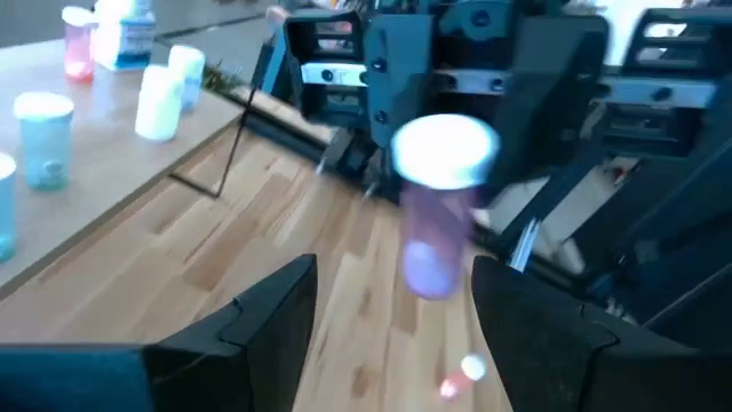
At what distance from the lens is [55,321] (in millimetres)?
329

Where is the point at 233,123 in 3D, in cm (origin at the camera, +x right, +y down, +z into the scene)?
(-16.3, -10.5, 44.7)

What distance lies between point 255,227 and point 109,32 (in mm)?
281

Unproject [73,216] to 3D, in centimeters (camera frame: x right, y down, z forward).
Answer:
(-20.0, 0.5, 24.8)

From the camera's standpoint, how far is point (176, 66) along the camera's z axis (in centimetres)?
37.7

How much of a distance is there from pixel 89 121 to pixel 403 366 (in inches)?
16.73

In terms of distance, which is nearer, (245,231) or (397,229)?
(245,231)

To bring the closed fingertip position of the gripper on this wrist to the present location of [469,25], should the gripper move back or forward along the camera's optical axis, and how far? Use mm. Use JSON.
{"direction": "forward", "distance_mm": 48}

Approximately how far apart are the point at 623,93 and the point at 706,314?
9.955ft

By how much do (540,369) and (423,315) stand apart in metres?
0.500

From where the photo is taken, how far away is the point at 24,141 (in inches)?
9.15

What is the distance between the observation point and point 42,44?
379 mm

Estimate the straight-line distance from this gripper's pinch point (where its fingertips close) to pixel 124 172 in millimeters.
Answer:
287

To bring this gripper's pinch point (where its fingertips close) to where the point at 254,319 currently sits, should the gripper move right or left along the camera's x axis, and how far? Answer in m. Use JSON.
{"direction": "left", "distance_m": 0.030}

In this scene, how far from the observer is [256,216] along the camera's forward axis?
0.552 m

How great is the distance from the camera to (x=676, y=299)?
2525 mm

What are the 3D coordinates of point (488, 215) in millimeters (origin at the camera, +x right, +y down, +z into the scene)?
(276, 14, 848)

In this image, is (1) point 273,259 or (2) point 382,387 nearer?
(2) point 382,387

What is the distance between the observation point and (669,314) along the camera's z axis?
2.536 meters

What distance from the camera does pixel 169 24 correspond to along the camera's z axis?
2.988 meters

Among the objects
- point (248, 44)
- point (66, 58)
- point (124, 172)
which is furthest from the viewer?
point (248, 44)

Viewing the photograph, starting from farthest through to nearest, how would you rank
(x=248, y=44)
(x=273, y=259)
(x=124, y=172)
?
(x=248, y=44), (x=273, y=259), (x=124, y=172)

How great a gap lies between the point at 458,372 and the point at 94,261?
0.426 meters

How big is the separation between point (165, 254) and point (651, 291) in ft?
10.345

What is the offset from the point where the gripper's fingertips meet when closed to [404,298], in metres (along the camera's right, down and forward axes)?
(0.044, 0.116, 0.454)

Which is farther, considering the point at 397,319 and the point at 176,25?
the point at 176,25

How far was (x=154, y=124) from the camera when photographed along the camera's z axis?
336 millimetres
